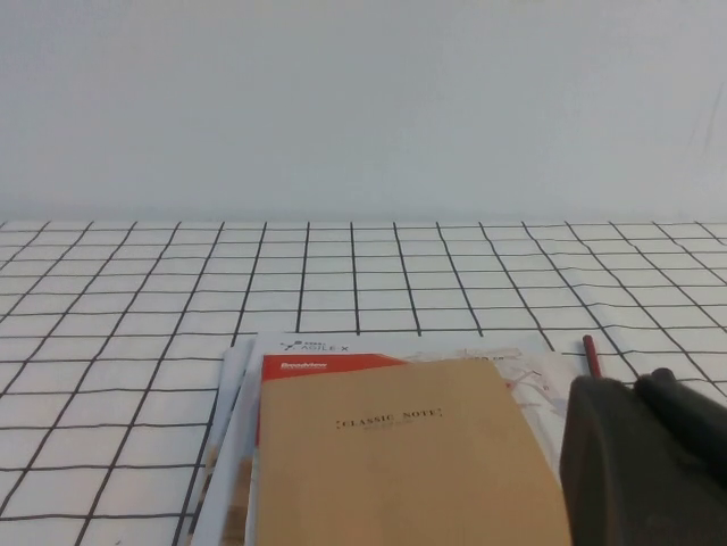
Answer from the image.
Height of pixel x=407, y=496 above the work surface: 0.036 meters
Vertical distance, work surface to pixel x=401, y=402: 0.037 meters
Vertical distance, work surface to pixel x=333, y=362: 0.027 meters
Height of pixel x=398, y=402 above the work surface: 0.037 meters
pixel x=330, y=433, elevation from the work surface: 0.035 meters
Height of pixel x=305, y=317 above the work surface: 0.000 meters
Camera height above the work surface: 0.257 meters
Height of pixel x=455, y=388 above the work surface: 0.039 meters
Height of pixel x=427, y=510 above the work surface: 0.036 meters
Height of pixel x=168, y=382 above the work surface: 0.000 meters
